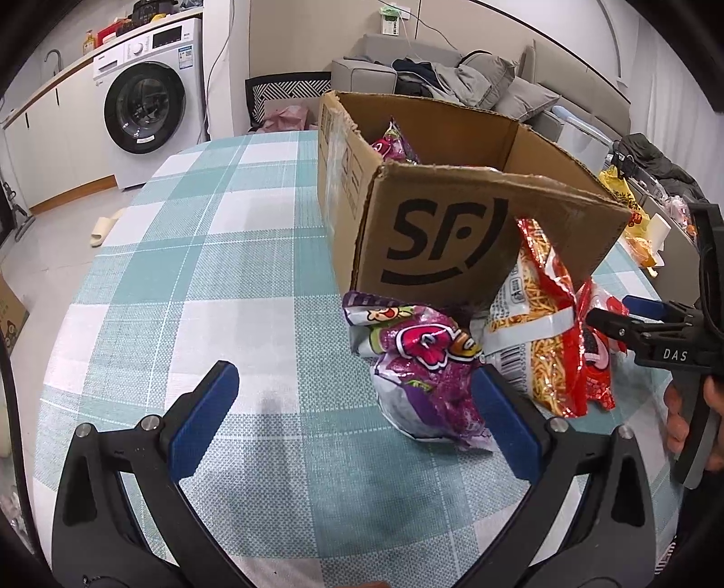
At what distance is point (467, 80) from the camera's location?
139.3 cm

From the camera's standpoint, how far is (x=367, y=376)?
183 millimetres

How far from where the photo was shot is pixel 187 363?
0.559ft

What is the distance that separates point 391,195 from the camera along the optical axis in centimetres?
11.6

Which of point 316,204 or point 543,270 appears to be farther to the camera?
point 316,204

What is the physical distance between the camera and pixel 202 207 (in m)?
0.30

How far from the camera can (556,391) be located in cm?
9.6

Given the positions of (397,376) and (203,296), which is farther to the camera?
(203,296)

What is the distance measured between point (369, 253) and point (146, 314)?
19.9 centimetres

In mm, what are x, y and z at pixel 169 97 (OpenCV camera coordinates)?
(-1065, -1071, 1058)

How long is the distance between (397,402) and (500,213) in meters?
0.11

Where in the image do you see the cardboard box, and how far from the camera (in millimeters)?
(452,235), 140 millimeters

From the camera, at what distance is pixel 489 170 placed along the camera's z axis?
0.12 m

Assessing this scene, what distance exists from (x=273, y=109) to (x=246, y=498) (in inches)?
94.72

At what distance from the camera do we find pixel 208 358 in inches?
6.96

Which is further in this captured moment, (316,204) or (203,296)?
(316,204)

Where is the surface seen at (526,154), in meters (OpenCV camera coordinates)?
(0.214, -0.160, 0.271)

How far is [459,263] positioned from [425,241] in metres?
0.03
